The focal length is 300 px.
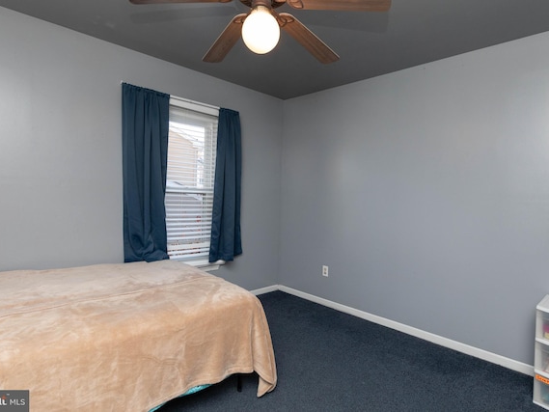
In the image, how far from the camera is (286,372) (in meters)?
2.18

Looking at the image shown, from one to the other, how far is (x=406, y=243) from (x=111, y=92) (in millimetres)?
3034

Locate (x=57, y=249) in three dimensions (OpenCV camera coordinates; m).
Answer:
(-1.73, 0.35, 2.37)

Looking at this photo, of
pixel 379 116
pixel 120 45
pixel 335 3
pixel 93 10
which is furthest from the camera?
pixel 379 116

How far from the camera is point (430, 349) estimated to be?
258cm

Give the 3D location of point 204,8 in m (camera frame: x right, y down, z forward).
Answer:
(-0.49, -1.36, 2.05)

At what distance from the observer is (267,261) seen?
3.93 meters

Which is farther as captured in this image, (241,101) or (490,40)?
(241,101)

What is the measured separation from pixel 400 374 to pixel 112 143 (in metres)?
2.98

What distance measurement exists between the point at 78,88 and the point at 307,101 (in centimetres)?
242

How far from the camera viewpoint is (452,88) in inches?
104

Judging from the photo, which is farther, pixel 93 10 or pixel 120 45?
pixel 120 45

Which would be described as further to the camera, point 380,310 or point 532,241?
point 380,310

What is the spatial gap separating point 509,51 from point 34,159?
376 cm

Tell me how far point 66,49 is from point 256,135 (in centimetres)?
201

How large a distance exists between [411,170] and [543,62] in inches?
46.3

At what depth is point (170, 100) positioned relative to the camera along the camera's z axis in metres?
2.92

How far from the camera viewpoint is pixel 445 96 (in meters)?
2.67

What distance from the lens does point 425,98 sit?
9.13 ft

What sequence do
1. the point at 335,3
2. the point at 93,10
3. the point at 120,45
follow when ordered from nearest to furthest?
the point at 335,3, the point at 93,10, the point at 120,45

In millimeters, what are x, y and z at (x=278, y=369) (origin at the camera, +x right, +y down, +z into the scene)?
(27, 1208, 2222)

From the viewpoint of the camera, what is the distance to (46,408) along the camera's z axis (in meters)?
1.21

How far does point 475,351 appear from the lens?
2489mm
